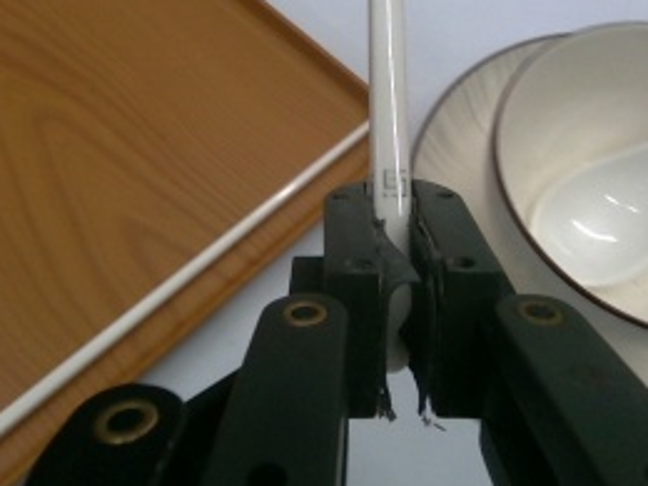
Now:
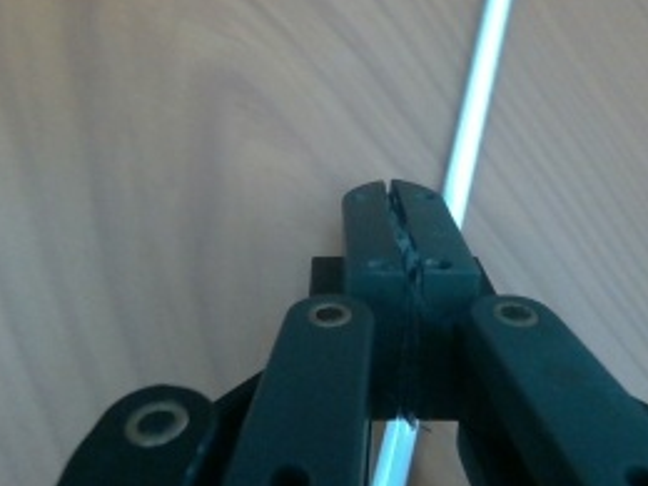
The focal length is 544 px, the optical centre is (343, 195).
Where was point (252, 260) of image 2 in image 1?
out of view
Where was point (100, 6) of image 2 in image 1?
out of view
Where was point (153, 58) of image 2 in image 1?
out of view
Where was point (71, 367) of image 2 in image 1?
out of view
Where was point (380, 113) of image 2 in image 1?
out of view
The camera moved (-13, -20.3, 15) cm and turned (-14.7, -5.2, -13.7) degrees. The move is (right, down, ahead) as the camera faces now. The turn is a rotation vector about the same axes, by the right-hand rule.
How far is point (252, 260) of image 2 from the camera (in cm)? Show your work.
Same point in image 1: out of view, so can't triangulate
Depth by eye ≈ 11.4 cm
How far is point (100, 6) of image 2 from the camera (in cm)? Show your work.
Same point in image 1: out of view, so can't triangulate
Depth by eye ≈ 12.7 cm
